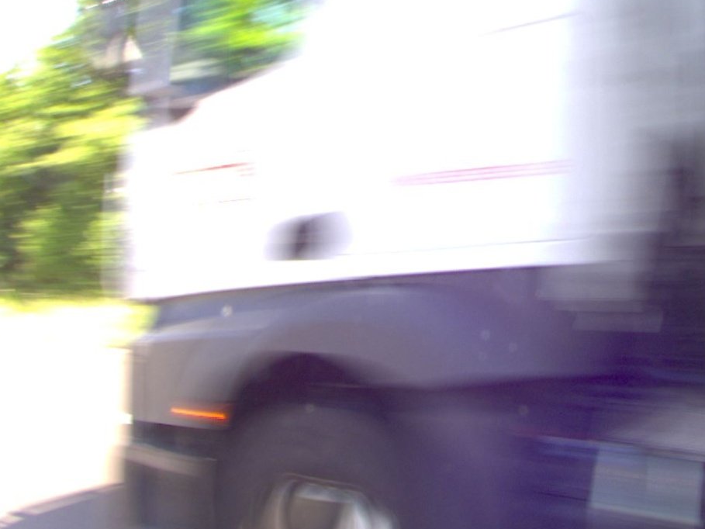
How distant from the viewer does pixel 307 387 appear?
2.57 m

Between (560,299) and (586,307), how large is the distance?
0.07m

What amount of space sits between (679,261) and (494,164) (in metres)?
0.59

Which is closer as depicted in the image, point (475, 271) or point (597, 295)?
point (597, 295)

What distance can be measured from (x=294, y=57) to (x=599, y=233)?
118 cm

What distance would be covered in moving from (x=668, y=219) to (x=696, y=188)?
10cm

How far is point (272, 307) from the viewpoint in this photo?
286 cm

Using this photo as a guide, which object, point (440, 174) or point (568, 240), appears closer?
point (568, 240)

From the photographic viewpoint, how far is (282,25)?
2.59 meters

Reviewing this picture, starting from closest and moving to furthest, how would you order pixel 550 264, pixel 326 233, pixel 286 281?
1. pixel 550 264
2. pixel 326 233
3. pixel 286 281

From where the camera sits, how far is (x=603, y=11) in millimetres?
1944

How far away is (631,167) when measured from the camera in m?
1.90

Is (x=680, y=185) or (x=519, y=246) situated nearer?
(x=680, y=185)

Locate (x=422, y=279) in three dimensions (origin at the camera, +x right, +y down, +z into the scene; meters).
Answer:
(0.22, 0.04, 2.34)

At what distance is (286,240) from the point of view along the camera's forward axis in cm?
278

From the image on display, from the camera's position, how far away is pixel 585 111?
6.54 feet

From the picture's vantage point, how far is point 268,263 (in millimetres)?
2786

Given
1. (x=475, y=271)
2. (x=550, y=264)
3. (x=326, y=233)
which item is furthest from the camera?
(x=326, y=233)

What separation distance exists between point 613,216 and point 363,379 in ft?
2.92

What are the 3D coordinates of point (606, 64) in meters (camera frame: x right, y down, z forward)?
(0.68, -0.51, 1.95)

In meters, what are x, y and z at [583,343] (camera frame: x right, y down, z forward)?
(0.58, 0.19, 1.85)

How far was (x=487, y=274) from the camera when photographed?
2192mm

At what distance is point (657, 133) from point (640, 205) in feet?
0.60
